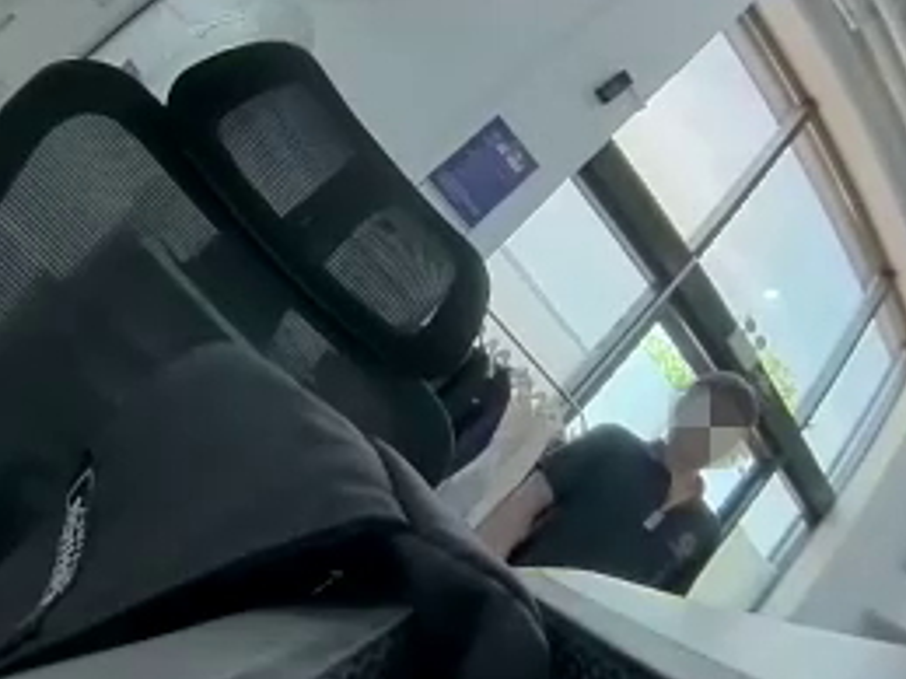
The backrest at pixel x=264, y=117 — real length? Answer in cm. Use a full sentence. The true length of the backrest at pixel x=264, y=117, not its pixel size, is 35.6 cm.
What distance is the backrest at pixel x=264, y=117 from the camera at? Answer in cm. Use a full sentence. The backrest at pixel x=264, y=117 lies at roughly 44.4 cm from the camera.
